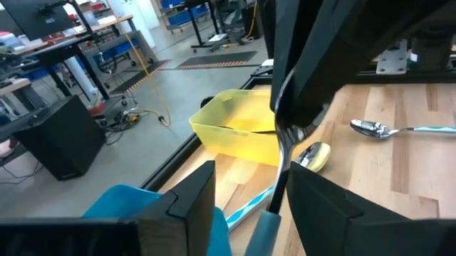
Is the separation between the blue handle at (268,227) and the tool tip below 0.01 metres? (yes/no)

no

